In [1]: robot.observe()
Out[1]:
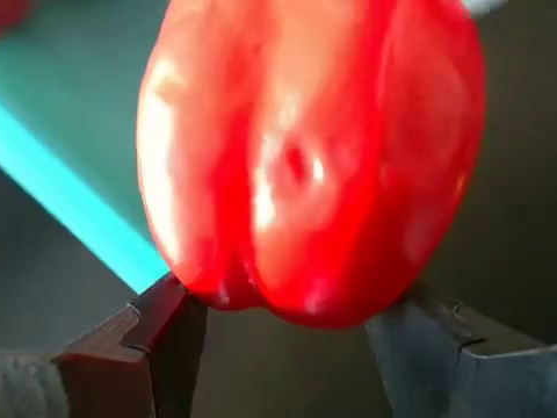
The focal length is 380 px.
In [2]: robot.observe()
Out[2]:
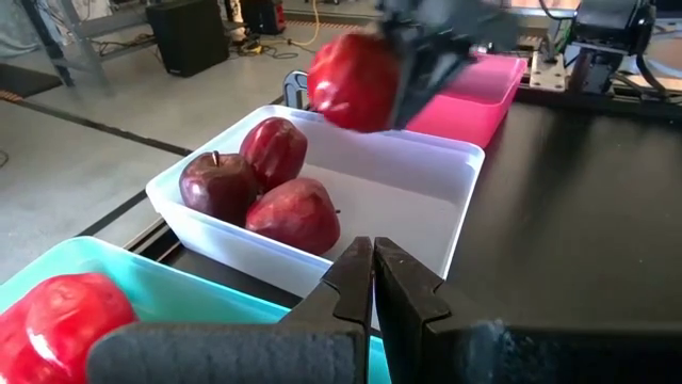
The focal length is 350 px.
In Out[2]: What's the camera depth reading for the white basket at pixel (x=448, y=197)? It's about 14.2 inches away.
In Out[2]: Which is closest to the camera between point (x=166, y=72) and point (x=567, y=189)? Point (x=567, y=189) is closer to the camera.
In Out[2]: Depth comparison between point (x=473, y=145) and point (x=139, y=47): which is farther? Point (x=139, y=47) lies farther out.
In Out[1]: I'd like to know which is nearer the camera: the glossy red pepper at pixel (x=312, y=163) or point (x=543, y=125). That's the glossy red pepper at pixel (x=312, y=163).
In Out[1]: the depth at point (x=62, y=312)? Somewhere near 8.7 inches.
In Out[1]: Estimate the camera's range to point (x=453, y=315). Point (x=453, y=315) sits about 2.9 inches away.
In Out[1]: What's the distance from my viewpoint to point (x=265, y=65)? Somewhere near 2.8 inches.
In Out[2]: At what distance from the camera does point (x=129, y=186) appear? The camera is 73.6 inches from point (x=129, y=186).
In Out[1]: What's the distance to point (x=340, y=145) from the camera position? About 2.7 inches from the camera.
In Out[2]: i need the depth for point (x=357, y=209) Its depth is about 14.2 inches.
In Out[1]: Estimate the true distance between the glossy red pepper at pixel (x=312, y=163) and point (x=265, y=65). 0.8 inches or so.
